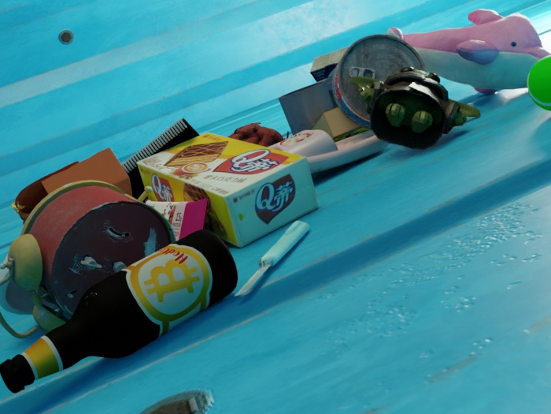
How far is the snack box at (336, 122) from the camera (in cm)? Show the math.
Opposite edges: (312, 127), (367, 129)
Real span ≈ 8.3 cm
Apparent span = √((367 − 312)² + (129 − 127)²) = 55 px
Focal length ≈ 720 px
Depth = focal length × real span / apparent span = 720 × 8.3 / 55 = 108.7 cm
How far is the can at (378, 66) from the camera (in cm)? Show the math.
Opposite edges: (405, 42), (342, 110)
Real span ≈ 13.3 cm
Apparent span = √((405 − 342)² + (110 − 42)²) = 93 px
Depth = focal length × real span / apparent span = 720 × 13.3 / 93 = 103.0 cm
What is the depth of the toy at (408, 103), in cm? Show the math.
Opposite edges: (368, 110), (479, 110)
Real span ≈ 14.4 cm
Apparent span = 479 − 368 = 111 px
Depth = focal length × real span / apparent span = 720 × 14.4 / 111 = 93.4 cm
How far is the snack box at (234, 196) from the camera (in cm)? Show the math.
Opposite edges: (143, 185), (315, 186)
Real span ≈ 20.0 cm
Apparent span = √((315 − 143)² + (186 − 185)²) = 172 px
Depth = focal length × real span / apparent span = 720 × 20.0 / 172 = 83.7 cm
